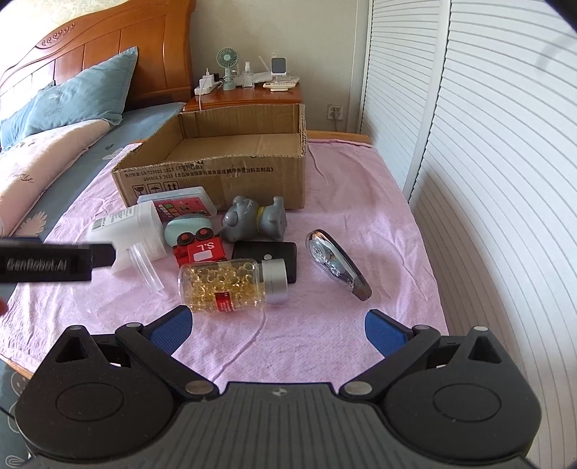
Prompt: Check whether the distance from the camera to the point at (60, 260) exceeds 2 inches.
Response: Yes

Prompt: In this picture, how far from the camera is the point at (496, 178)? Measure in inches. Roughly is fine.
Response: 13 inches

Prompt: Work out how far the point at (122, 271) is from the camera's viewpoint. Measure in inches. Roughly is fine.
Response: 11 inches

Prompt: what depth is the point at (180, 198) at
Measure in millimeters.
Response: 290 millimeters

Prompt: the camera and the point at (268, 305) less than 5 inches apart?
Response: No

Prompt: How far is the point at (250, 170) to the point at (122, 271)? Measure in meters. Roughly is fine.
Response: 0.19 meters

